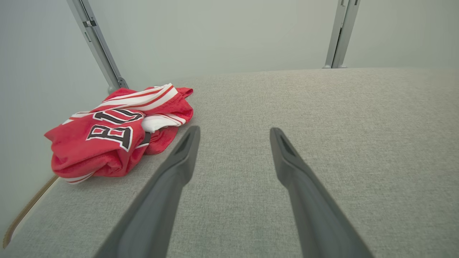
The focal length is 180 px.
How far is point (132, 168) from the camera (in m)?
0.223
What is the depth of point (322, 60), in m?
0.752
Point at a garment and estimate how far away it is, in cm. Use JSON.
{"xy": [102, 140], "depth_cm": 18.2}
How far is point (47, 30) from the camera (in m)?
0.486
